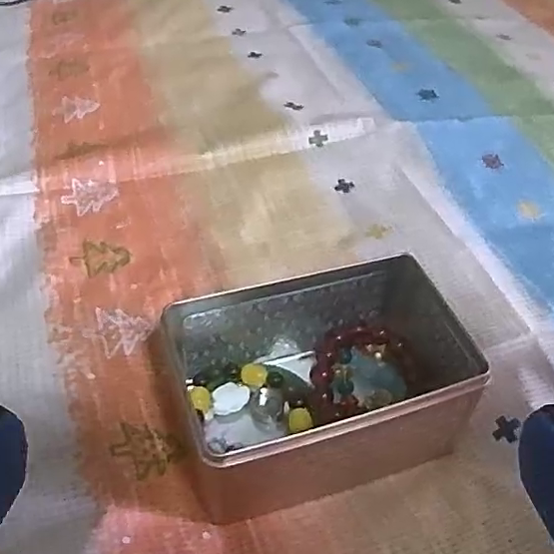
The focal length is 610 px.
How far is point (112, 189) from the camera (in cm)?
45.4
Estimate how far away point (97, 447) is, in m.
0.295
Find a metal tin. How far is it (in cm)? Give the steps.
Location: (241, 325)
Edges: (297, 277), (357, 485)
Size in pixels = sqrt((357 - 297)^2 + (485 - 277)^2) = 216 px
Real size ≈ 11.1 cm
Depth = focal length * real size / size in pixels = 610 * 11.1 / 216 = 31.3 cm
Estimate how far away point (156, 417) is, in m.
0.316
